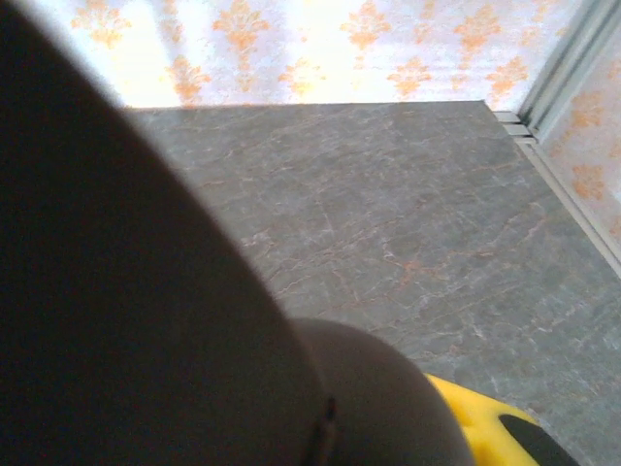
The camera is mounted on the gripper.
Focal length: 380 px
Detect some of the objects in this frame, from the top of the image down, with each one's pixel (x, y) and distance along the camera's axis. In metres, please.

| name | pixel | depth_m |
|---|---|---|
| orange patterned curtain | [145, 52] | 0.421 |
| yellow plastic object | [477, 416] | 0.054 |

